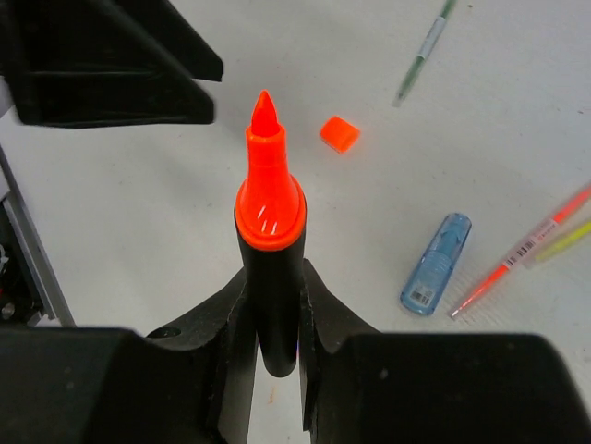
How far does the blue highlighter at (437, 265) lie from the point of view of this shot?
277 millimetres
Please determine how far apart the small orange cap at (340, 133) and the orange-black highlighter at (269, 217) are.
287 millimetres
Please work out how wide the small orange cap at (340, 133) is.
35 millimetres
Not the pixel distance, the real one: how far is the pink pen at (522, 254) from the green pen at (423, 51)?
217 millimetres
